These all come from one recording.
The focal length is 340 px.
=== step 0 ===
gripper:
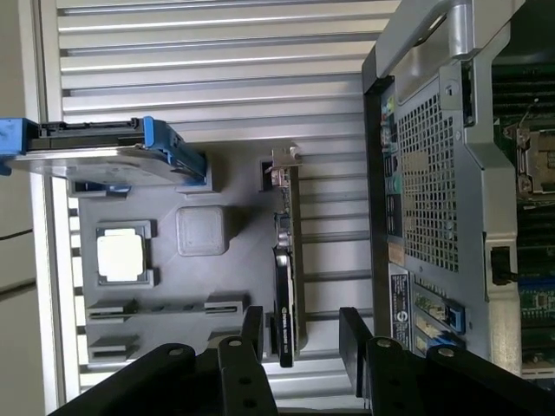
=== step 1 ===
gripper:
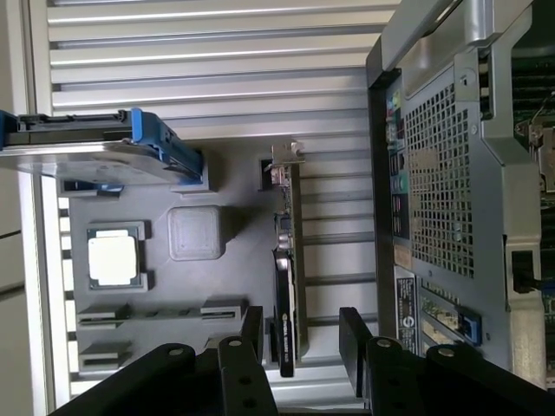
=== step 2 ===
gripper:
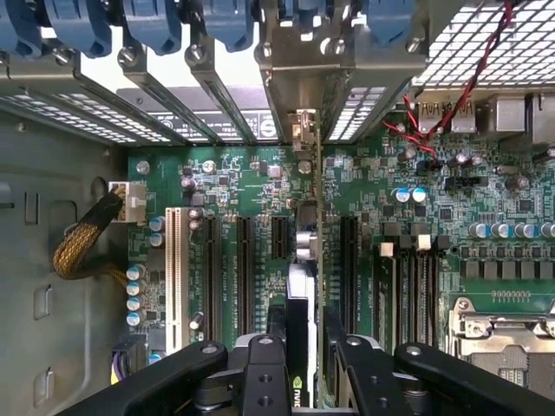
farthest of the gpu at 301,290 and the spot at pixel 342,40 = gpu at 301,290
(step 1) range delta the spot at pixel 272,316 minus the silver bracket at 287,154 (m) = 0.119
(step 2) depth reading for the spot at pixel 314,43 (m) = 0.096
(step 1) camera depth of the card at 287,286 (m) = 0.246
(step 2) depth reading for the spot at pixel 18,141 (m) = 0.137
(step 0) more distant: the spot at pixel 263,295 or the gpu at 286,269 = spot at pixel 263,295
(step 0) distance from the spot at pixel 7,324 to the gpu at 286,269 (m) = 1.332
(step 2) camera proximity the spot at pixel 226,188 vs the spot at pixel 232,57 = spot at pixel 232,57
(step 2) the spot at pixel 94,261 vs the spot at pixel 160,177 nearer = spot at pixel 94,261
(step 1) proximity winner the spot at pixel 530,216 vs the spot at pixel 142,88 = spot at pixel 530,216
